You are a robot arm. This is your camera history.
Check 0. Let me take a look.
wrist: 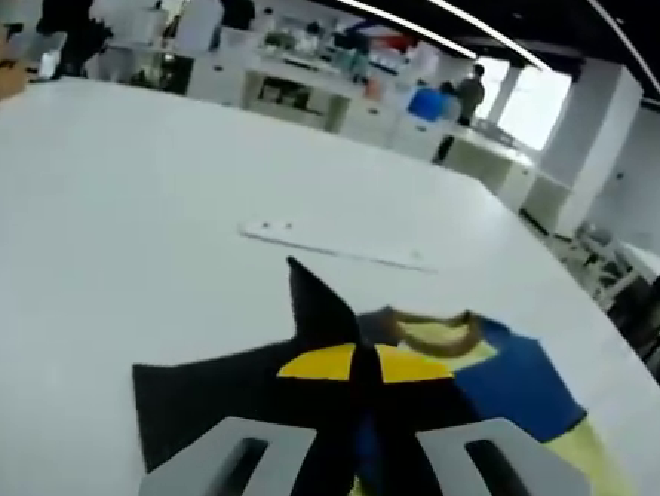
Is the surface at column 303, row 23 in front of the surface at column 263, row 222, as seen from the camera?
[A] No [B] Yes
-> A
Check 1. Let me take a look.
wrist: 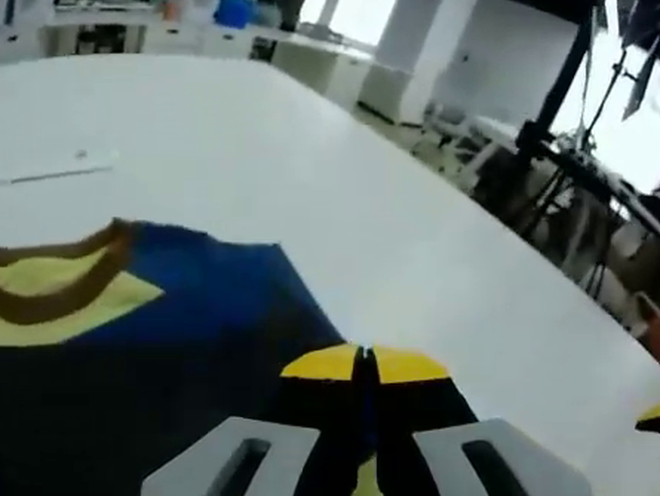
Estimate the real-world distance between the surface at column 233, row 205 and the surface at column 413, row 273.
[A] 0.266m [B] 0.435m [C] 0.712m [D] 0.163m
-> D
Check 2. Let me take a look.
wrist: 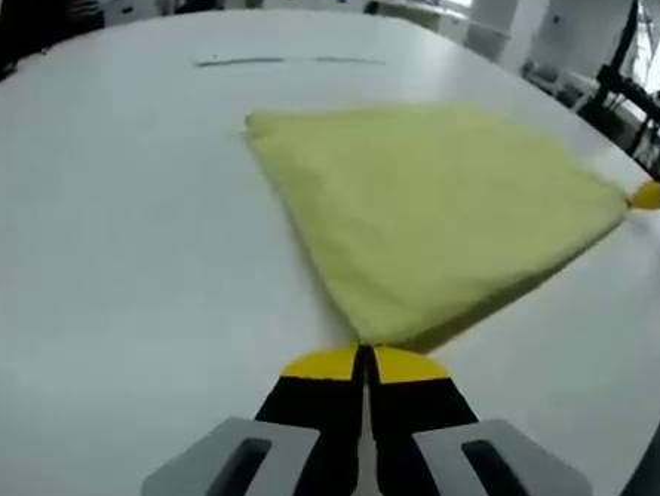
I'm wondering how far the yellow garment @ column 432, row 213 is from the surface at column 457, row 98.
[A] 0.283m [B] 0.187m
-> A
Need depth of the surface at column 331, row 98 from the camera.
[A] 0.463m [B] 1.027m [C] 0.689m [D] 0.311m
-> D
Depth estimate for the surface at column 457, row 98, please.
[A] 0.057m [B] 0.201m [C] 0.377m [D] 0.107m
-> C
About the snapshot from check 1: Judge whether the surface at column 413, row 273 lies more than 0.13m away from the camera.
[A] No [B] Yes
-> B
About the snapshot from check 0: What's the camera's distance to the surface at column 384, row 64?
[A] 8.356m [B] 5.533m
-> B
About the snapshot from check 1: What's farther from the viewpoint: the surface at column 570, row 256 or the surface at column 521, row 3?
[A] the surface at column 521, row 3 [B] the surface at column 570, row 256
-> A
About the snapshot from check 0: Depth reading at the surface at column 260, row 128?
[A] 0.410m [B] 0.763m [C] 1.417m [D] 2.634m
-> B
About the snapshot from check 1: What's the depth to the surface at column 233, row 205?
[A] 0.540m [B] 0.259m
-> B
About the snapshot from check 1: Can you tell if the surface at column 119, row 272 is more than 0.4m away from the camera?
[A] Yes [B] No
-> B
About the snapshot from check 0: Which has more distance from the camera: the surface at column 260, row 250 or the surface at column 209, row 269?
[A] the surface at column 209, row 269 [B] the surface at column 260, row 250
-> B
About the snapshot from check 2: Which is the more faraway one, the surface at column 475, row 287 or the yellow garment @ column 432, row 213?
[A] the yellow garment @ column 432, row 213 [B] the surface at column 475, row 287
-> A
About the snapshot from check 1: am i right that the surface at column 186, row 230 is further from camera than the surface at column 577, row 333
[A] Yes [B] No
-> B
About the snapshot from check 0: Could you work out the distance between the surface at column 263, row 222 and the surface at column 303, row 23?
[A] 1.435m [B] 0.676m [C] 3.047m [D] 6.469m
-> D
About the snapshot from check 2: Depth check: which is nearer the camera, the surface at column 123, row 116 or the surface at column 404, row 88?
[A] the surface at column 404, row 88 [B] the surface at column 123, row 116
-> B
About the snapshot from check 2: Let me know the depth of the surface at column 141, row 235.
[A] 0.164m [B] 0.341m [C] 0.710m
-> A
